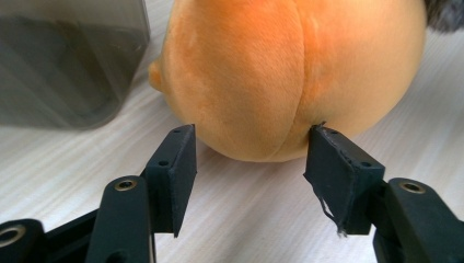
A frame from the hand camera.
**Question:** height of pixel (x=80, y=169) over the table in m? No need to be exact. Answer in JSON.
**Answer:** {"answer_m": 0.00}

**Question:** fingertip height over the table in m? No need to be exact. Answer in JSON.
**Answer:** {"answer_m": 0.05}

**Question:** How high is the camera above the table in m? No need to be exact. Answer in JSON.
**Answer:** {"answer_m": 0.15}

